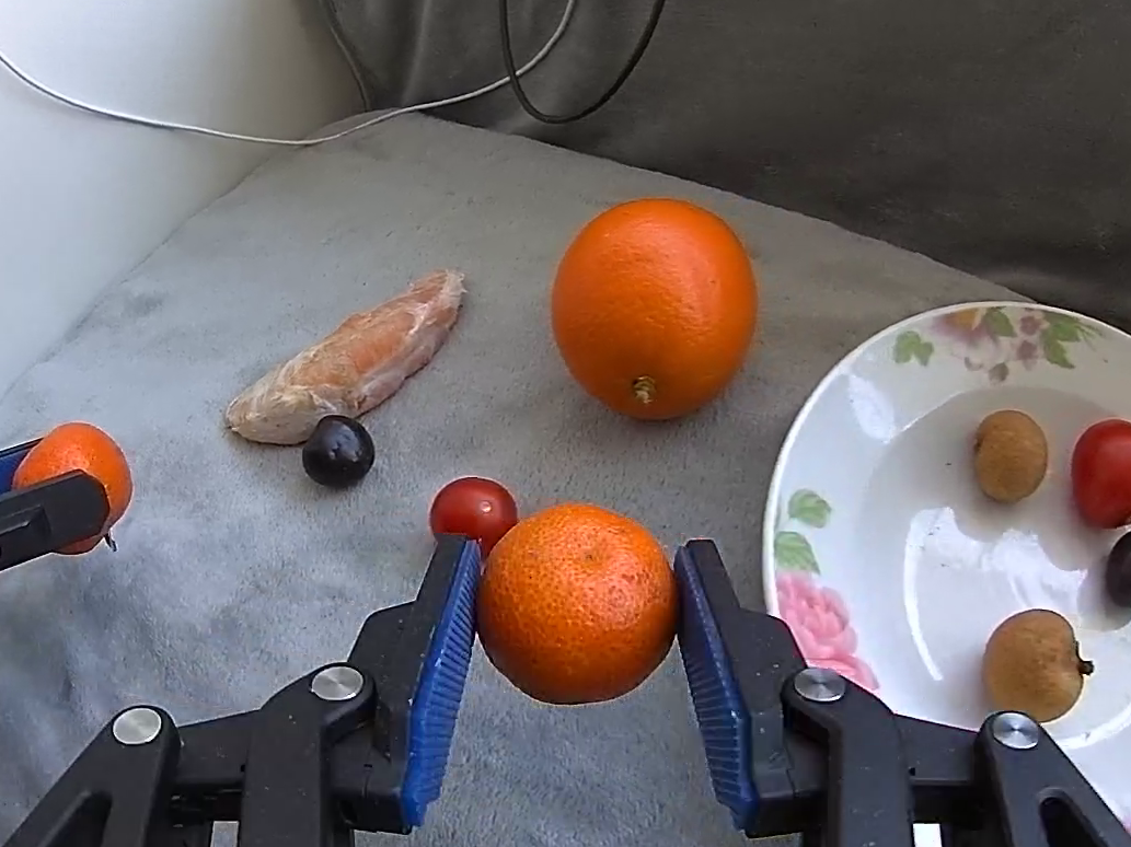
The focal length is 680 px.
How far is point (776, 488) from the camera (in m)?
0.159
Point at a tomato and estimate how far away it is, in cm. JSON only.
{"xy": [1115, 462], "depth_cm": 14.8}
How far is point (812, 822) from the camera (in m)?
0.062
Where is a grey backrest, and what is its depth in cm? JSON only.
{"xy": [1017, 43], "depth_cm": 18.3}
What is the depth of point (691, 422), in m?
0.213
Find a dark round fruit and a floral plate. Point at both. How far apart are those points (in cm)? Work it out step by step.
Dark round fruit: at (336, 452), depth ≈ 21.0 cm
Floral plate: at (896, 566), depth ≈ 16.2 cm
Difference in the image plane ≈ 16.6 cm
Depth difference = 21.0 − 16.2 = 4.8 cm
Distance = √(difference in the image plane² + depth difference²) = √(16.6² + 4.8²) = 17.3 cm
